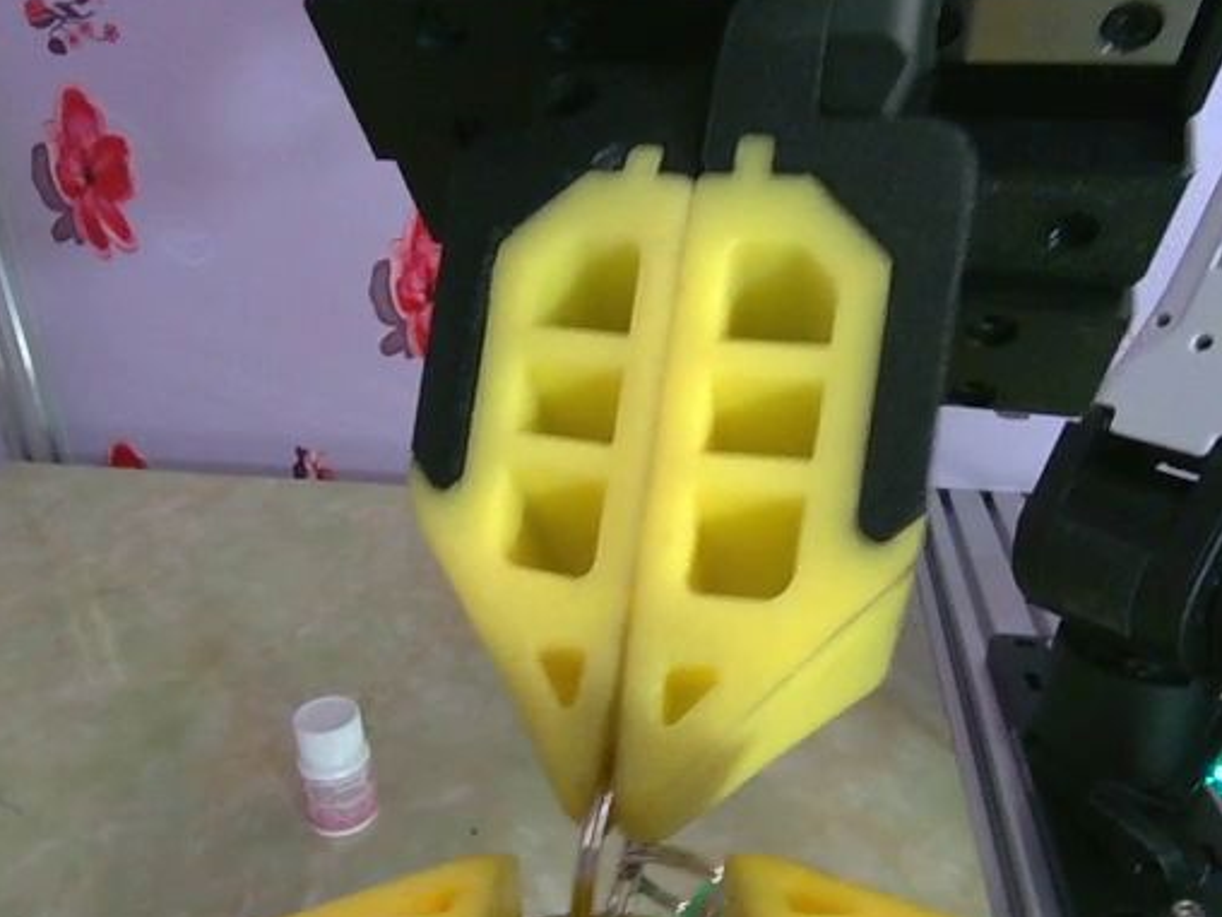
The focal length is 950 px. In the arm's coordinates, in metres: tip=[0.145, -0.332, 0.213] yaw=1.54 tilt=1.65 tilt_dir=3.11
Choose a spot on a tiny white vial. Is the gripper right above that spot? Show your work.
Tiny white vial: at (328, 725)
Spot straight below the gripper: (619, 841)
Offset right in the picture ≈ -0.119 m
Offset up in the picture ≈ 0.224 m
Picture right, in the arm's axes = (cos(yaw), sin(yaw)) = (cos(1.54), sin(1.54)) = (0.031, 1.000)
Picture up, in the arm's axes = (-sin(yaw), cos(yaw)) = (-1.000, 0.031)
Move = offset right * picture right + offset up * picture up = -0.119 * (0.031, 1.000) + 0.224 * (-1.000, 0.031) = (-0.228, -0.112) m
Goal = tip + move = (0.145, -0.332) + (-0.228, -0.112) = (-0.083, -0.444) m
Distance to move = sqrt((-0.228)^2 + (-0.112)^2) = 0.254 m
Lined up (within 0.02 m)? 0.254 >= 0.02, so no
